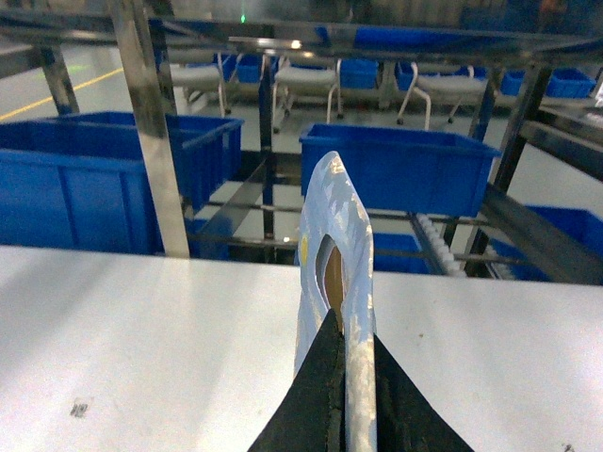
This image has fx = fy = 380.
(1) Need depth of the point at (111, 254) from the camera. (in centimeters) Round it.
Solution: 55 centimeters from the camera.
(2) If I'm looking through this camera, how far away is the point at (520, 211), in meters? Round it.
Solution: The point at (520, 211) sits about 0.87 meters away.
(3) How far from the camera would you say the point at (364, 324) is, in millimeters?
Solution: It's roughly 81 millimeters from the lens.
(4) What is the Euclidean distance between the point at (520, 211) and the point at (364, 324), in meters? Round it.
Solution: Estimated: 0.92 meters.
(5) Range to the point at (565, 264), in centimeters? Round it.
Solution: The depth is 68 centimeters.
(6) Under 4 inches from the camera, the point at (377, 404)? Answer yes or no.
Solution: Yes
